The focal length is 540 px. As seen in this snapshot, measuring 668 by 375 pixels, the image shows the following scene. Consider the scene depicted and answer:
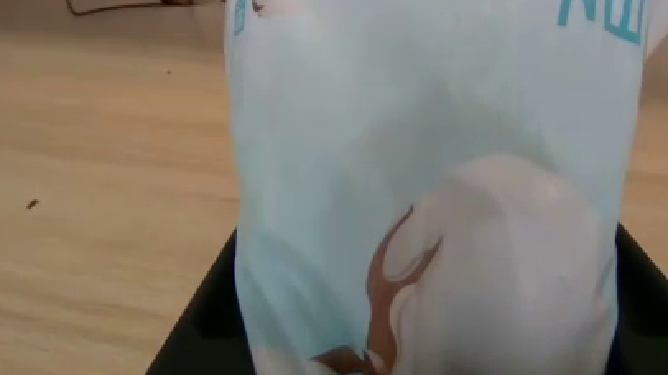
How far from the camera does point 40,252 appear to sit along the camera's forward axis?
0.26 m

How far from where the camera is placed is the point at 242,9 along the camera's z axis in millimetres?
77

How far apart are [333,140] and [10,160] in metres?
0.30

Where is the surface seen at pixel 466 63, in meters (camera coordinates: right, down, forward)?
(0.016, -0.015, 0.065)

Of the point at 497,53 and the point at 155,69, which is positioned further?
the point at 155,69

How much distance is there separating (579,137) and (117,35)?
428 mm

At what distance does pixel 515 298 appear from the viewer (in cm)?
6.8

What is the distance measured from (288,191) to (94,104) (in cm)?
32.0

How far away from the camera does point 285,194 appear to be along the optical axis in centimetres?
7.4

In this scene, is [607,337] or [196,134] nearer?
[607,337]

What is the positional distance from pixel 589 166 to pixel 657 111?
329 millimetres

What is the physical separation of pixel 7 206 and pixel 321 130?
10.49 inches

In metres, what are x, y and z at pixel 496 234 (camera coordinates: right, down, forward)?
(0.021, 0.006, 0.067)

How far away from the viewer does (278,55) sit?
0.235ft

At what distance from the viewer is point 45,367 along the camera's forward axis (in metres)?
0.21

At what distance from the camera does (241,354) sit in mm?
80

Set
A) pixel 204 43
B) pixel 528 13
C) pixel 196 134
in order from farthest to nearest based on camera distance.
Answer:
pixel 204 43 > pixel 196 134 > pixel 528 13

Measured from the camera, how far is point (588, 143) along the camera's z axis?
0.225 ft

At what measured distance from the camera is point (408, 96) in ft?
0.22

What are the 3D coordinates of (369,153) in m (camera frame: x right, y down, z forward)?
(0.005, -0.004, 0.069)

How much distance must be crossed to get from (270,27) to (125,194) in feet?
0.78

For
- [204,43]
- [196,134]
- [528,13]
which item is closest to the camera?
[528,13]
